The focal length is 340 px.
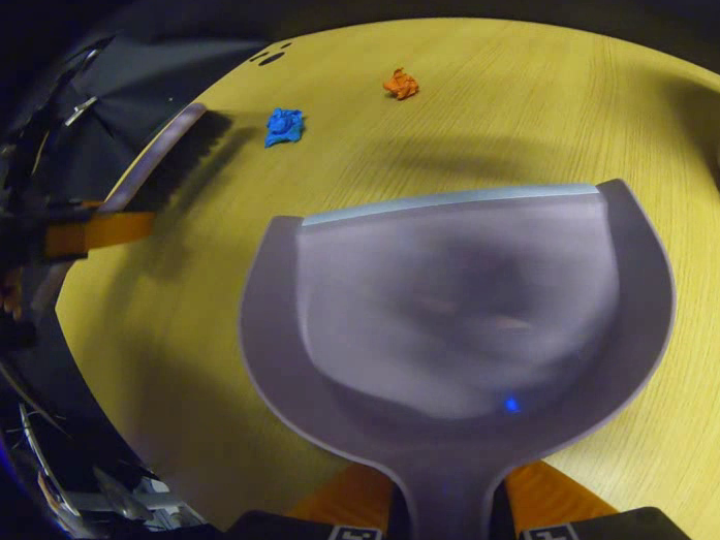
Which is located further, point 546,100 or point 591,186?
point 546,100

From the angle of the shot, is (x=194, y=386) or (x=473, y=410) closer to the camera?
(x=473, y=410)

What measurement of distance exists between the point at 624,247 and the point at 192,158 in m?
0.471

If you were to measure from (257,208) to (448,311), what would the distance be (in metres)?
0.195

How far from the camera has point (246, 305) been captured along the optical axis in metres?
0.163

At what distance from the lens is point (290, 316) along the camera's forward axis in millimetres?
183

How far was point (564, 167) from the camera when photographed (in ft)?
0.604

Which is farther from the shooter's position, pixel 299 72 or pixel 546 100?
pixel 299 72

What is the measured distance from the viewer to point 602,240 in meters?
0.138

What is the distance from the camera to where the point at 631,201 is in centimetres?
12.1

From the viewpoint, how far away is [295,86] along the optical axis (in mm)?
368

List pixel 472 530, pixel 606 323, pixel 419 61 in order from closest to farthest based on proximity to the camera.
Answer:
1. pixel 472 530
2. pixel 606 323
3. pixel 419 61

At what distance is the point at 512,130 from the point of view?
0.701 ft

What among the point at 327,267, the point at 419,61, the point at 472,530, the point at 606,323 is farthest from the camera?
the point at 419,61

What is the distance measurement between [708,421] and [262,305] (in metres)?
0.256

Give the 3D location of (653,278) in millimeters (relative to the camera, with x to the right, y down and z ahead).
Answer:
(126, 1, 102)

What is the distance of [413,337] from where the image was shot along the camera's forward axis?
0.163 meters

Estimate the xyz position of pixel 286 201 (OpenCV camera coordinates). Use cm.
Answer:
(-6.2, -6.3, 26.2)

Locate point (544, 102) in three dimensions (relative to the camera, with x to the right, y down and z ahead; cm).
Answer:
(14.3, -17.0, 21.8)

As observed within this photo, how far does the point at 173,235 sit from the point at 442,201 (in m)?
0.290

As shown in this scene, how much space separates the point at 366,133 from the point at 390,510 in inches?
11.29

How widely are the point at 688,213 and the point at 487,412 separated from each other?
0.651 feet

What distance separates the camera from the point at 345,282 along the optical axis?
0.186 metres
